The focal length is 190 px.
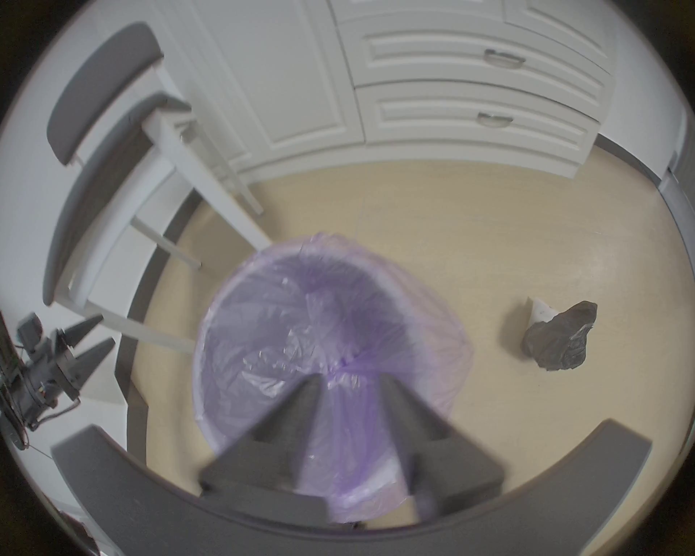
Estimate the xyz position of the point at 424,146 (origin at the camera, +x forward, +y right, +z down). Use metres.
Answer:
(0.509, 0.252, -0.430)

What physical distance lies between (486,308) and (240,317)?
16.41 inches

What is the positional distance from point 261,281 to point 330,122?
587 mm

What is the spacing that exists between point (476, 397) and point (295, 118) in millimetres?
860

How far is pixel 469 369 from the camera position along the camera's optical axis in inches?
11.30

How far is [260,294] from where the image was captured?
0.575 feet

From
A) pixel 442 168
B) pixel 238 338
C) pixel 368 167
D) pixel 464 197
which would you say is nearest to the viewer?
pixel 238 338

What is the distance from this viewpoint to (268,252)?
0.16 meters

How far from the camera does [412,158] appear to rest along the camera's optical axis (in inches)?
22.21

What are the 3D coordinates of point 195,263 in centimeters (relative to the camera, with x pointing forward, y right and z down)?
(59.6, -58.2, -5.9)

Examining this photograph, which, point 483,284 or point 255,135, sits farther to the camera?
point 255,135

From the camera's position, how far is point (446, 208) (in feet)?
1.47

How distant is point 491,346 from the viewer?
0.956 ft

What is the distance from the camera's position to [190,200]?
83.4cm

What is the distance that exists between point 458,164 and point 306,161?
1.795 ft

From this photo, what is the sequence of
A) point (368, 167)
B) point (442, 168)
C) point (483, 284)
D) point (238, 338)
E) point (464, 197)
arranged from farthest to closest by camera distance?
point (368, 167), point (442, 168), point (464, 197), point (483, 284), point (238, 338)

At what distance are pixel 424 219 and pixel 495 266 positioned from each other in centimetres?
20.5

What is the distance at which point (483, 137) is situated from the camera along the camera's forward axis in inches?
16.02

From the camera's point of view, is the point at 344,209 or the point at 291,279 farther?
the point at 344,209

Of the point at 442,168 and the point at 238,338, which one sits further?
the point at 442,168

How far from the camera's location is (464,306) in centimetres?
33.8

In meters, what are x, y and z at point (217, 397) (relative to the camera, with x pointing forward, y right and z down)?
(0.137, -0.124, 0.113)

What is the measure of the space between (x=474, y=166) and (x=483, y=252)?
0.35m
